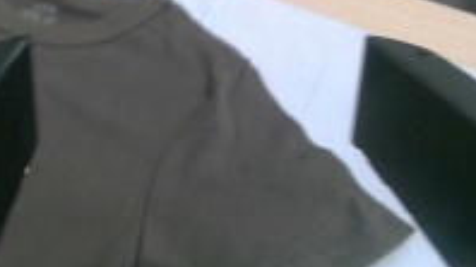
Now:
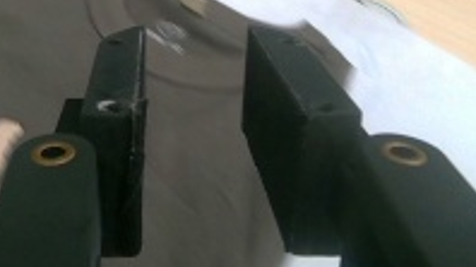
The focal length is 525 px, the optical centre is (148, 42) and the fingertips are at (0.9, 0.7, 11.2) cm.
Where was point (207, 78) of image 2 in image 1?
[78, 37]
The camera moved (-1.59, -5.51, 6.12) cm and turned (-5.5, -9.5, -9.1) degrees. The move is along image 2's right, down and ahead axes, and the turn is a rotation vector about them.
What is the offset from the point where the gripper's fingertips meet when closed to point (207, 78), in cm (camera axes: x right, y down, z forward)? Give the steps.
Match in image 1: (78, 37)
Lens distortion: small
Without the rotation = (78, 37) rotated by (5.5, 9.5, 9.1) degrees = (171, -17)
Disparity in y = -17 − 78 = -95 px
Pixels from centre = -17 − 42 = -59 px
Depth = (focal length × move down − pixels from centre × move ahead) / disparity = (525 × (-5.51) − (-59) × 6.12) / (-95) = (-2892.75 − (-361.08)) / (-95) = -2531.67 / (-95) = 26.6 cm
Right of the camera = (x − centre x) × depth / focal length = (207 − 148) × 26.6 / 525 = 3.0 cm
Down from the camera = (y − centre y) × depth / focal length = (78 − 42) × 26.6 / 525 = 1.8 cm
Offset = (right, down, depth) − fingertips = (3.0, 1.8, 26.6) − (0.9, 0.7, 11.2) = (2.1, 1.1, 15.4) cm
Between the fingers? no
